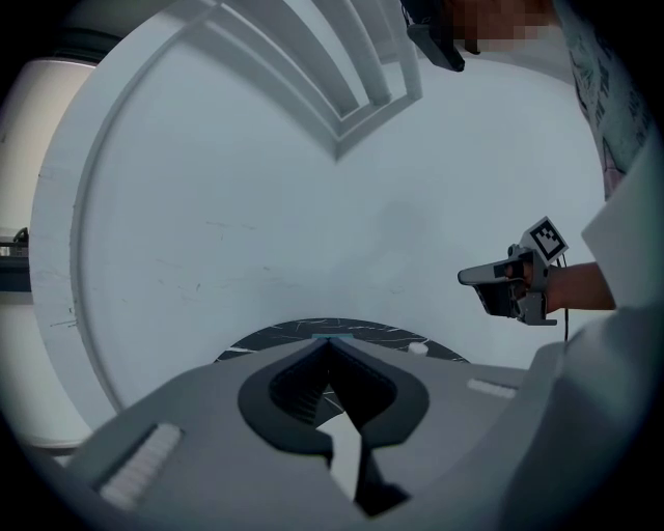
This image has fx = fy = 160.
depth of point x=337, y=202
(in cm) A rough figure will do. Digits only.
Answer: 84
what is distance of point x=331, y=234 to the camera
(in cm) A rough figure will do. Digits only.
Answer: 86
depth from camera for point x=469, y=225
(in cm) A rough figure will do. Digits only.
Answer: 52
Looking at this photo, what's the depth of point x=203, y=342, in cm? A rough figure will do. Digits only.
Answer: 36
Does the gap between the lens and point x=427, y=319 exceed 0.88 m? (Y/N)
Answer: N
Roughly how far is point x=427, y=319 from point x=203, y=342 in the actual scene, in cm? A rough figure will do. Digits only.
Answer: 85
